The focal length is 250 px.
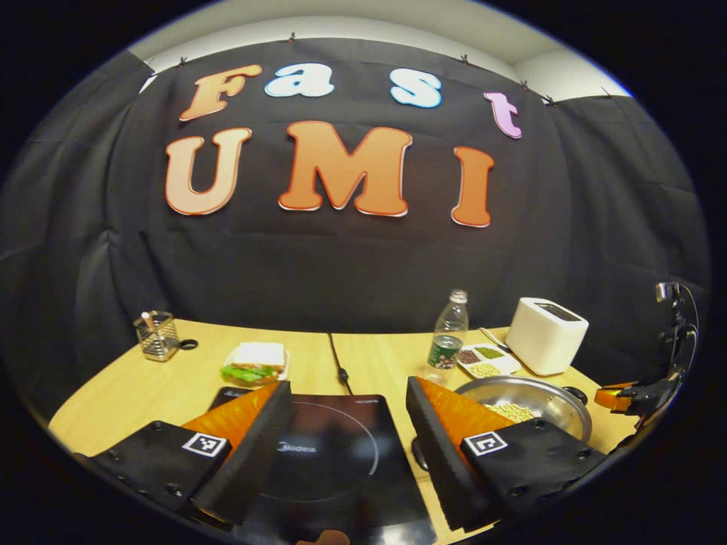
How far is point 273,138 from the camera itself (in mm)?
530

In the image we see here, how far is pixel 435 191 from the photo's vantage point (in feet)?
1.974

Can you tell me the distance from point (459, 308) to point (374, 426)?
259 mm

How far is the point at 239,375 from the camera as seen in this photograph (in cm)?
36.3

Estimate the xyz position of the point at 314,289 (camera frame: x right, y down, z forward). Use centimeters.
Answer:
(-13.4, 5.3, 65.5)

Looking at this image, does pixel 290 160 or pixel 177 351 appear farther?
pixel 290 160

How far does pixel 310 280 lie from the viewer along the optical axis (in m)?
0.647

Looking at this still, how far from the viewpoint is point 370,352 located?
21.45 inches

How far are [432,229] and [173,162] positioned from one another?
82.0 centimetres

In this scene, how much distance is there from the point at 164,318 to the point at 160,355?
4.26 inches

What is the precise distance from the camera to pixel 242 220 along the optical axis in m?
0.582

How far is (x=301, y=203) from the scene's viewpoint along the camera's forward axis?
1.940 feet

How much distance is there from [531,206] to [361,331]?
0.703 meters

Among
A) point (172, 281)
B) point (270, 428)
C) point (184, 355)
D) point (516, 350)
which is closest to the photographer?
point (270, 428)

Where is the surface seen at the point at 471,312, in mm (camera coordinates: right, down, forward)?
(333, 139, 681)

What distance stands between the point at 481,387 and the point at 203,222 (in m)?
0.788

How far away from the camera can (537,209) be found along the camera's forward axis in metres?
0.605

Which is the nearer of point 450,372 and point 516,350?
point 450,372

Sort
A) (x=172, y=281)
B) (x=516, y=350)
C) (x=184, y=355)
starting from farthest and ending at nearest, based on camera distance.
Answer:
(x=172, y=281), (x=516, y=350), (x=184, y=355)

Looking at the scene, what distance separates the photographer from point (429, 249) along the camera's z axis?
643 millimetres

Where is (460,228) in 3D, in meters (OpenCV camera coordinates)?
(0.271, -0.137, 0.628)

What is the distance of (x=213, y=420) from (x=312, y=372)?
1.312 ft
